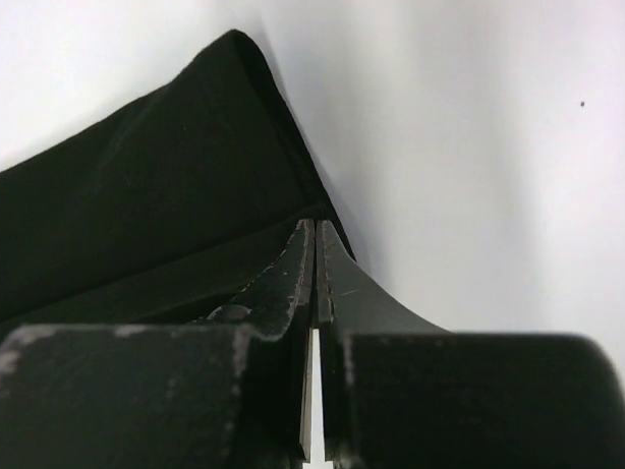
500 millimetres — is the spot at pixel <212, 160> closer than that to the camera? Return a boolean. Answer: True
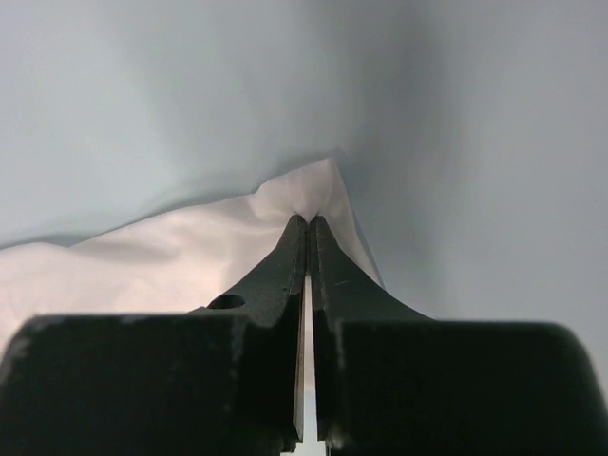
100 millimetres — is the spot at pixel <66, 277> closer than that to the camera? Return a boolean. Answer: False
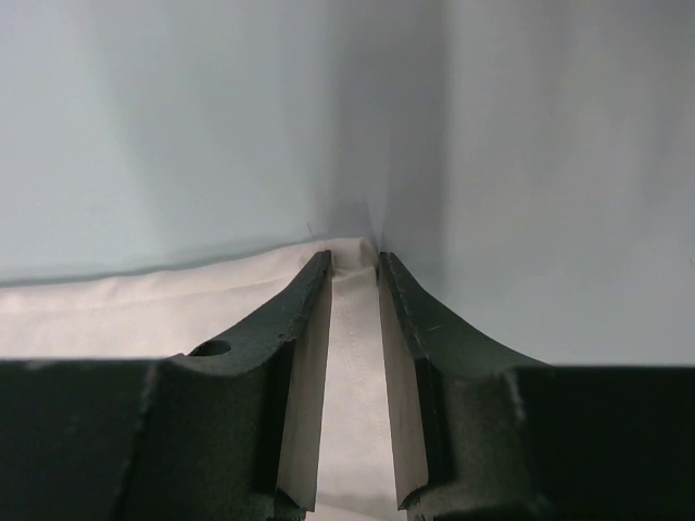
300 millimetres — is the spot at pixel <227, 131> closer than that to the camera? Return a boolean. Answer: True
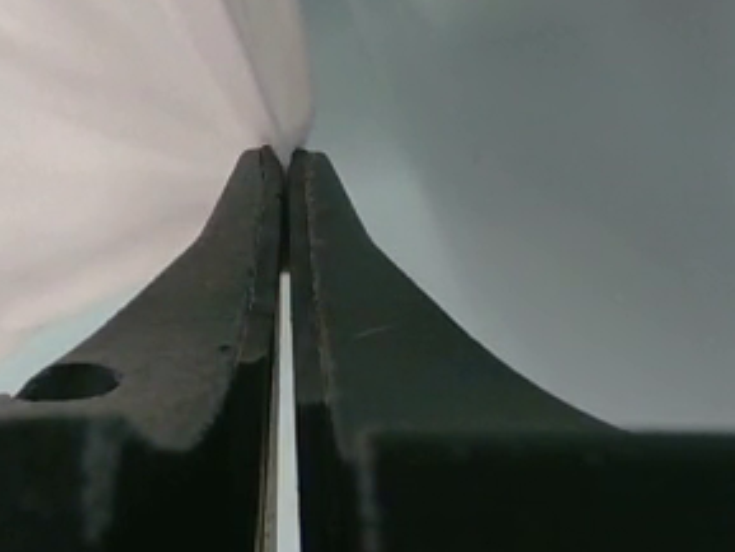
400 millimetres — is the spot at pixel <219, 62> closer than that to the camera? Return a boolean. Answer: True
